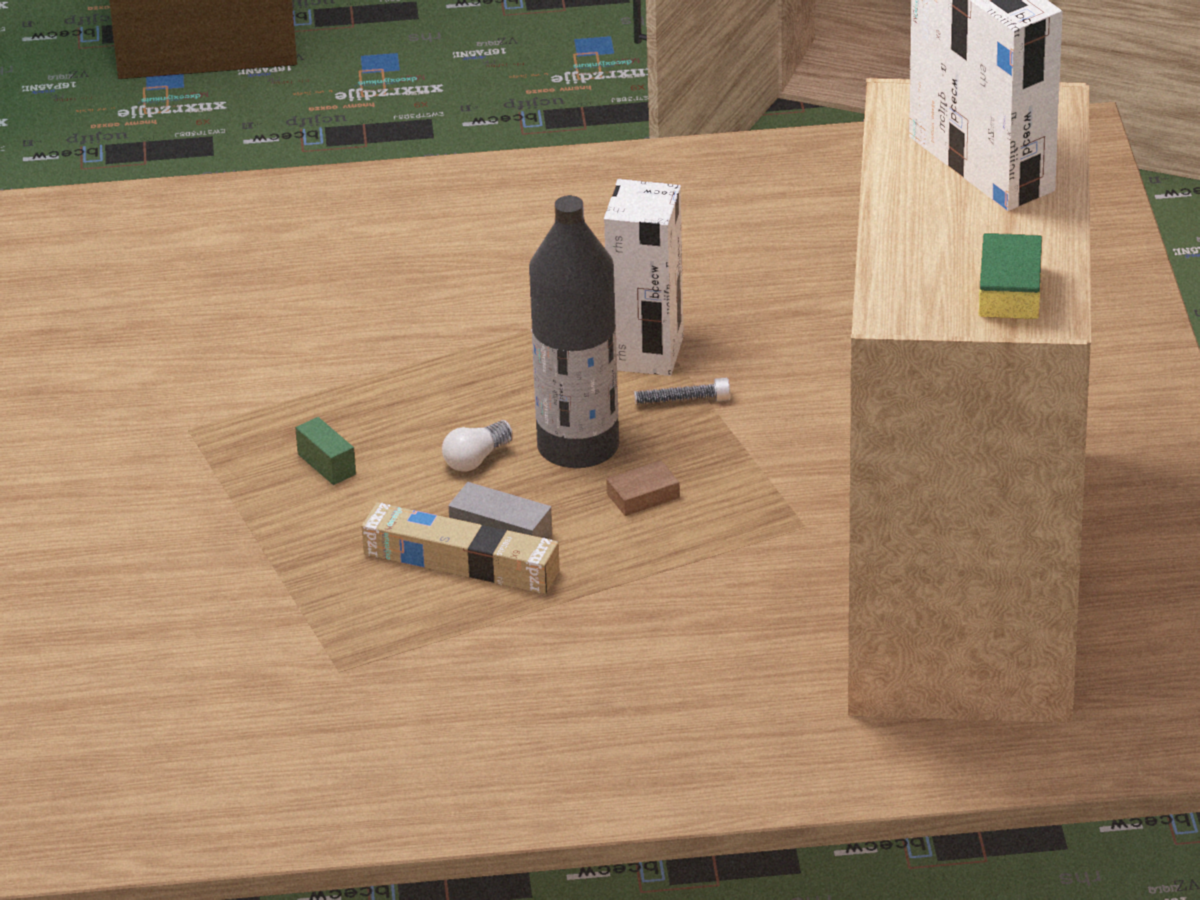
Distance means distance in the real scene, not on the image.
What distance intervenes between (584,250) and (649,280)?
8.16 inches

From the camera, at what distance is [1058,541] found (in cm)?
438.8

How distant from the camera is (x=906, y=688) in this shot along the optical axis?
451.8cm

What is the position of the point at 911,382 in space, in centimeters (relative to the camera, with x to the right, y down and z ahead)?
(29.0, -6.3, 428.4)

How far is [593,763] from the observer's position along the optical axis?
4501mm

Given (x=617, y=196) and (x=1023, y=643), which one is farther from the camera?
(x=617, y=196)

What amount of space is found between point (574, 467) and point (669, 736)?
0.437 meters

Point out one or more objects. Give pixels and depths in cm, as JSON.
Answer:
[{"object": "bulb", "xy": [474, 444], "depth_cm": 483.9}, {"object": "bottle", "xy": [574, 342], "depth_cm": 476.2}]

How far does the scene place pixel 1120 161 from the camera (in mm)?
5284

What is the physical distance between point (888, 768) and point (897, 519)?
26.2cm

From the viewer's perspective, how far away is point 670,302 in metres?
4.932

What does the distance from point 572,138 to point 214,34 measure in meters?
0.557

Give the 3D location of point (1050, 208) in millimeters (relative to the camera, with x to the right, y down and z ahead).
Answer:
(432, -231, 4412)

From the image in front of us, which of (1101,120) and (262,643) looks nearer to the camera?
(262,643)

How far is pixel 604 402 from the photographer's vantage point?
4.826 m

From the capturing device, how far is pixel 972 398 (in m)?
4.290

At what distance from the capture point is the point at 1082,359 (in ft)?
13.950

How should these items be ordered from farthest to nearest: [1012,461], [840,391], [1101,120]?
1. [1101,120]
2. [840,391]
3. [1012,461]
